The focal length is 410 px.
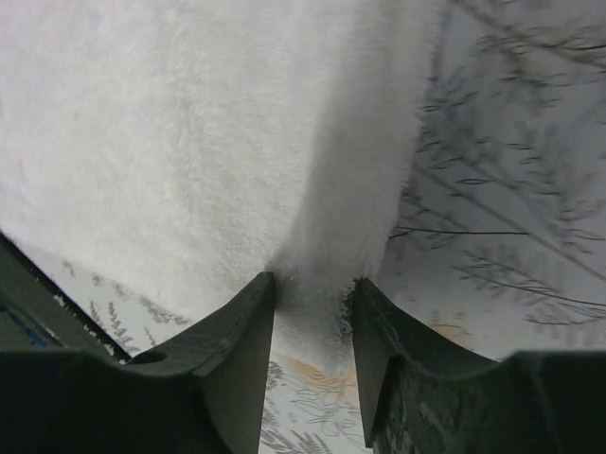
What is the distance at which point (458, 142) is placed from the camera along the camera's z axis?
122 mm

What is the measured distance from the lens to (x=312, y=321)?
0.162 meters

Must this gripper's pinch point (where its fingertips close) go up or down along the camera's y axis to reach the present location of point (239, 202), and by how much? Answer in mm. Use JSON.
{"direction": "up", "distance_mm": 29}

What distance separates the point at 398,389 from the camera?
5.7 centimetres

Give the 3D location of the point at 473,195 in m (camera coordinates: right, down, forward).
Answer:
(0.052, -0.010, 0.124)

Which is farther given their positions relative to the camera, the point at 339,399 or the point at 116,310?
the point at 116,310

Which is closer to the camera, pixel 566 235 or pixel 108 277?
pixel 566 235

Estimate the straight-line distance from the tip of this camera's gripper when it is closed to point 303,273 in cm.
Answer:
0.8

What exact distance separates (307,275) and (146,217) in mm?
92

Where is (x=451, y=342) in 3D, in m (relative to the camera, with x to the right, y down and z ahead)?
(0.030, 0.024, 0.083)

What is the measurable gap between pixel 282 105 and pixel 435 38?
0.053 metres

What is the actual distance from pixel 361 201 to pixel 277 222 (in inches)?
1.36

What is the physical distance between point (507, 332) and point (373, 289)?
51 mm

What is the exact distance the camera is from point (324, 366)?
0.173 meters

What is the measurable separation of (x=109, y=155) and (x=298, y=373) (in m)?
0.138

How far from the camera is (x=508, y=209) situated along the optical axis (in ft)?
0.396

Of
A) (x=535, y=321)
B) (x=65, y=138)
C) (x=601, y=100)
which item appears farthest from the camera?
(x=65, y=138)

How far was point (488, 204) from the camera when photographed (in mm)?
123

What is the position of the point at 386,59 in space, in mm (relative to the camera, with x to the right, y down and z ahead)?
(25, -50, 122)

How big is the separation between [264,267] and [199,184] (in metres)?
0.044

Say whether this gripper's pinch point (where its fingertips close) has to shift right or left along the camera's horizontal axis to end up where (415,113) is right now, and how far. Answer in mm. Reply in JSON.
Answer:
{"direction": "right", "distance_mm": 31}

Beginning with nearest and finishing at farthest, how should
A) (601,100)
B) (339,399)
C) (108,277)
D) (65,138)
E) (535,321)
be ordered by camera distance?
(601,100) < (535,321) < (339,399) < (65,138) < (108,277)

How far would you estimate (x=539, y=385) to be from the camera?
0.032 m

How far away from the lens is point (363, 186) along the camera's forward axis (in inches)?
5.50

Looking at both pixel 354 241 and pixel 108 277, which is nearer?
pixel 354 241

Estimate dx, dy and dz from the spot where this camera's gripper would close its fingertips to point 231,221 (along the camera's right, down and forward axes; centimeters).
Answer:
(-3.2, -2.1, 2.1)

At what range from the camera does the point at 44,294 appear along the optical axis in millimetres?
283
